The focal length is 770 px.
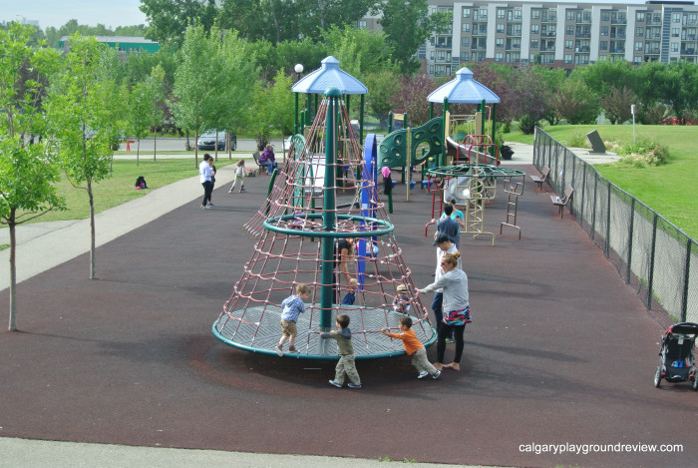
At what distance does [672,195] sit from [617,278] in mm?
14072

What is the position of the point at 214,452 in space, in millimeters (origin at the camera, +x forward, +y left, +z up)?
(7801, 1362, -2217)

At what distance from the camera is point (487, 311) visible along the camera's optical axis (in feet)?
43.9

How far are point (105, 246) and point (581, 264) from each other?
11277mm

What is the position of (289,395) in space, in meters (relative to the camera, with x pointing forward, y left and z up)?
(9.42, 0.73, -1.98)

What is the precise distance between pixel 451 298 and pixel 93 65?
920 cm

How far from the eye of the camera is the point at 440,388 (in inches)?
384

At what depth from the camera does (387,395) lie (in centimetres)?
948

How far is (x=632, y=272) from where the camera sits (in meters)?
15.8

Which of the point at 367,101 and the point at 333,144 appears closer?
the point at 333,144

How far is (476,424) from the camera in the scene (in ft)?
28.0

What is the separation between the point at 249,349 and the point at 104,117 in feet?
22.0

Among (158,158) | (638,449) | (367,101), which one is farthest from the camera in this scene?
(367,101)

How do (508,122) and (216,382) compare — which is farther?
(508,122)

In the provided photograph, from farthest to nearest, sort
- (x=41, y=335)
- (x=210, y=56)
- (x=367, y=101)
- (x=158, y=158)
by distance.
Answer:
(x=367, y=101) > (x=158, y=158) > (x=210, y=56) > (x=41, y=335)

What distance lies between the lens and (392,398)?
938 centimetres

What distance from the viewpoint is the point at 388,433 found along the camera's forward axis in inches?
327

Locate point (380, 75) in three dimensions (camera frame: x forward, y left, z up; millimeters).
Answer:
(65938, -2696, 13607)

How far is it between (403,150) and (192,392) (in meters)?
20.1

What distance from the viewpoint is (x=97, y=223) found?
22203 millimetres

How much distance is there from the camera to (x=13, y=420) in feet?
27.8

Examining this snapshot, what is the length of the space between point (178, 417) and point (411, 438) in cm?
261

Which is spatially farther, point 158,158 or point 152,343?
point 158,158
